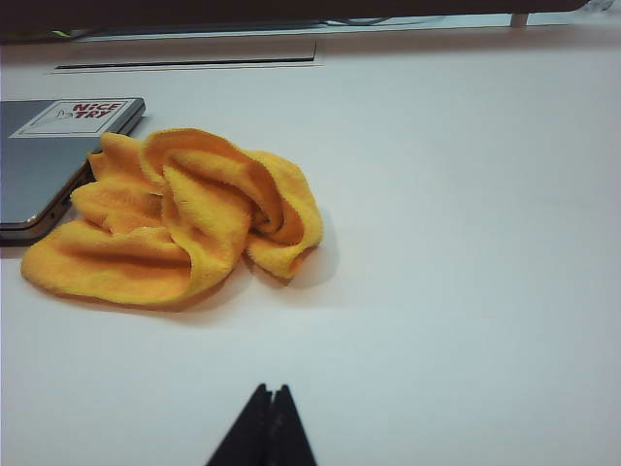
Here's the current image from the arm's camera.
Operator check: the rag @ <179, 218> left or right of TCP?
left
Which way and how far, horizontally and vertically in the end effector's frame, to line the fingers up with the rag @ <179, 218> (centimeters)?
8.4 to the left / 6.3 down
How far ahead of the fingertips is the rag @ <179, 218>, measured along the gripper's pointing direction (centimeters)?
18.8
